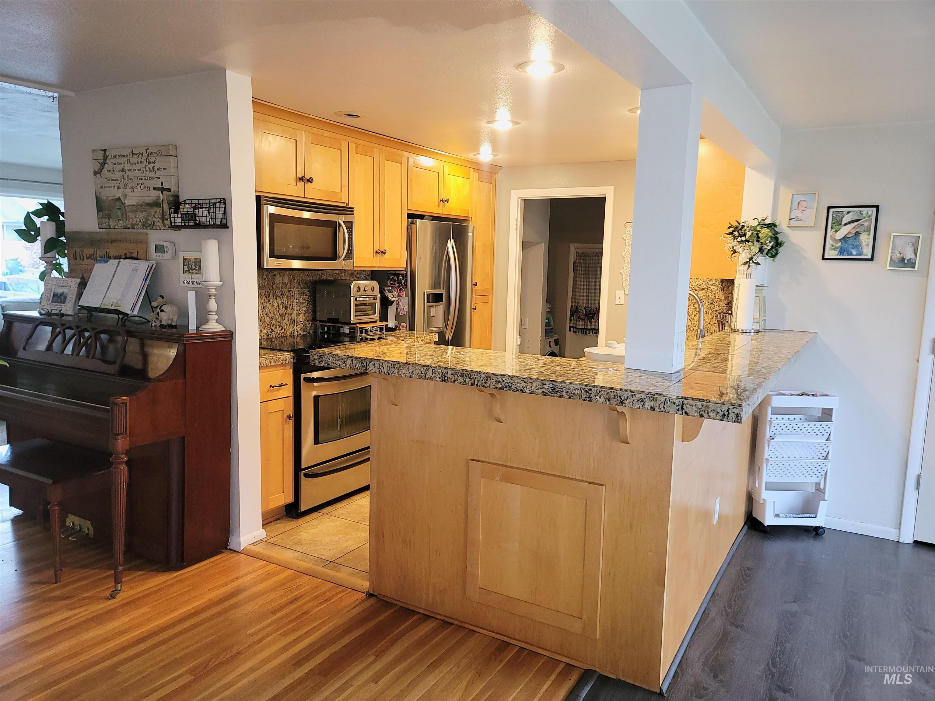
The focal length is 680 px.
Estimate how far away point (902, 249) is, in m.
3.535
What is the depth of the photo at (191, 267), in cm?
323.1
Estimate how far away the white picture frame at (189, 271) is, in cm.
323.1
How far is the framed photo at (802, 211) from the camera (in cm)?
370.0
